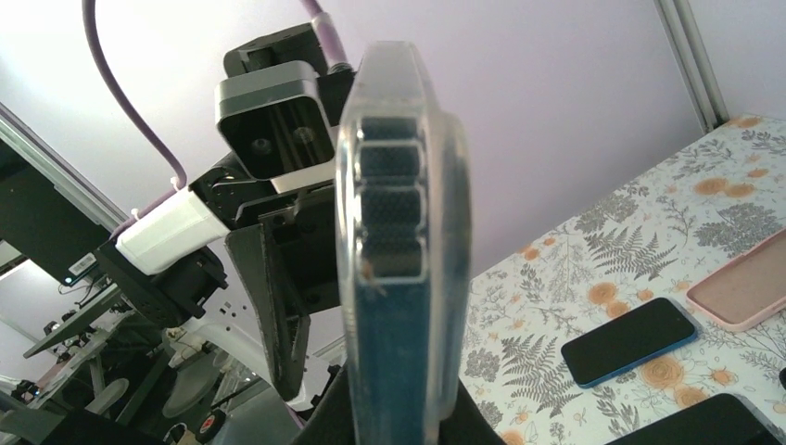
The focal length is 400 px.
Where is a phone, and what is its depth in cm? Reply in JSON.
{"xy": [653, 329], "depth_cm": 47.2}
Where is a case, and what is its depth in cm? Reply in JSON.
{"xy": [738, 296], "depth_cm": 44.6}
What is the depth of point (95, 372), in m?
3.021
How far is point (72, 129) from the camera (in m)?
0.697
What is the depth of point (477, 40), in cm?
66.6
